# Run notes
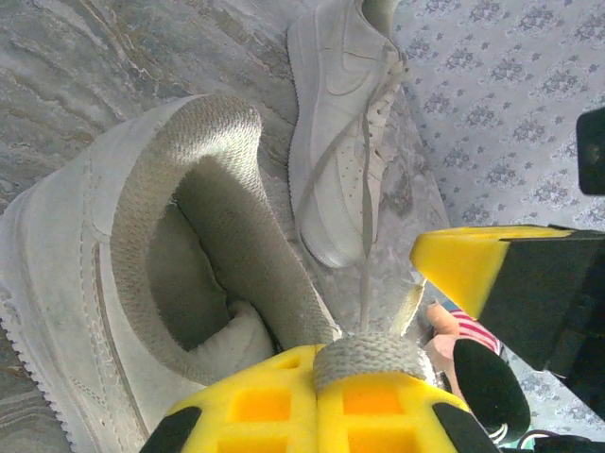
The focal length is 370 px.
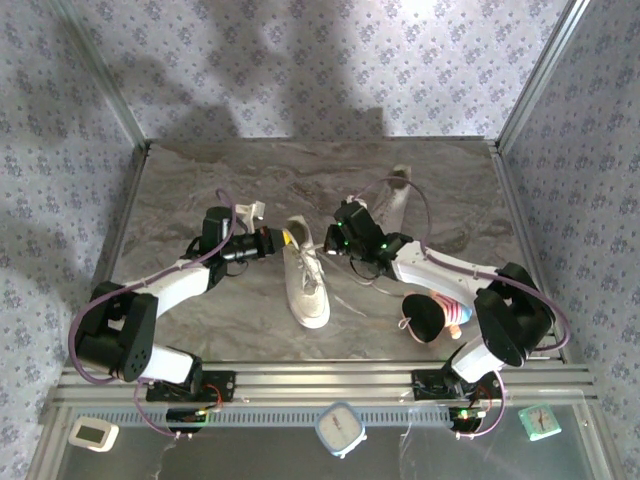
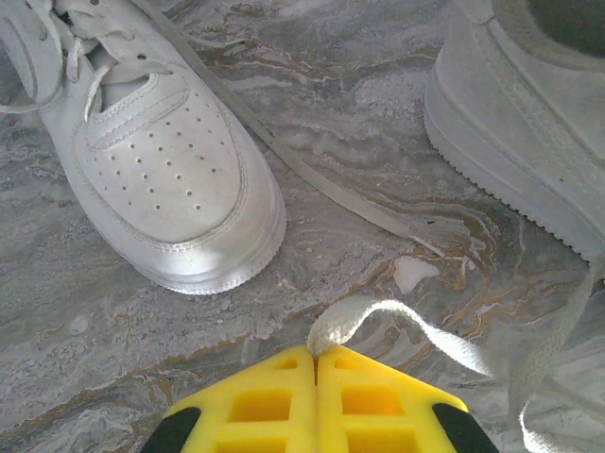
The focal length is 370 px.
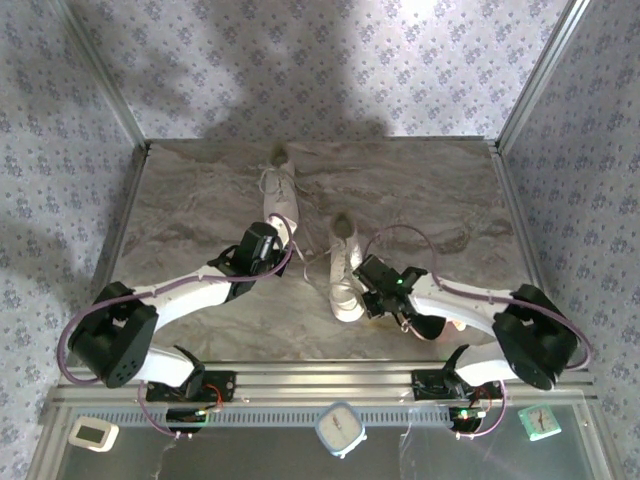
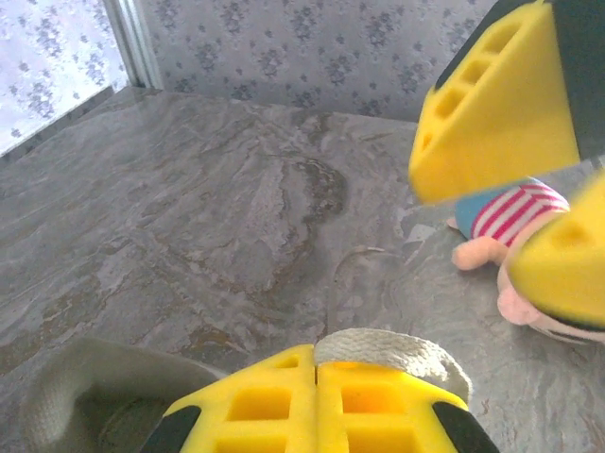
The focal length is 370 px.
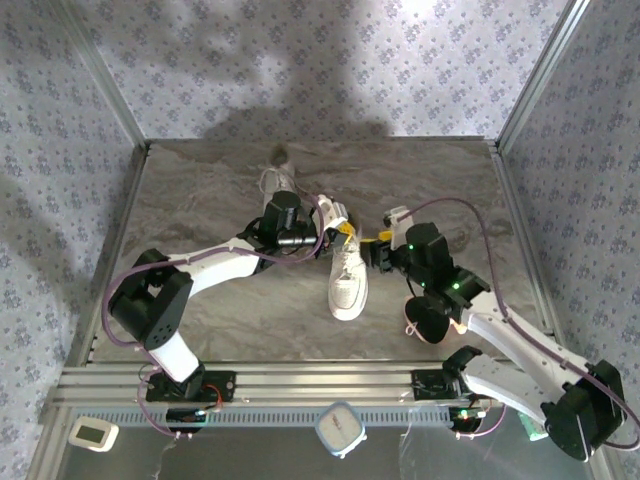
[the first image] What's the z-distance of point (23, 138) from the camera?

The depth is 0.171 metres.

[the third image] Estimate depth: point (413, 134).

About 0.219 metres from the camera.

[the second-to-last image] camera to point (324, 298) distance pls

Maybe 0.317 metres.

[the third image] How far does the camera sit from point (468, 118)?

Around 0.169 metres.

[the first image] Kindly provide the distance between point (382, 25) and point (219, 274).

About 0.324 metres apart.

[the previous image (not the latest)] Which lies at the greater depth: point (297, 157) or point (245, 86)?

Point (245, 86) lies farther out.

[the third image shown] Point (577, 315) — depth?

0.164 metres from the camera.

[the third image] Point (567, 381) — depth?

Its depth is about 0.158 metres.

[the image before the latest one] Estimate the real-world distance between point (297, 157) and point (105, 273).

My estimate is 0.254 metres.

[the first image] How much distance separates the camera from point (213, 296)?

Looks like 0.171 metres.

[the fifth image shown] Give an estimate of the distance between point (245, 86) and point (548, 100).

It's about 0.610 metres.

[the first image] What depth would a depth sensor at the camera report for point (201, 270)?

0.168 metres from the camera.

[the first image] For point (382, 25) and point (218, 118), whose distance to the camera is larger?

That would be point (382, 25).

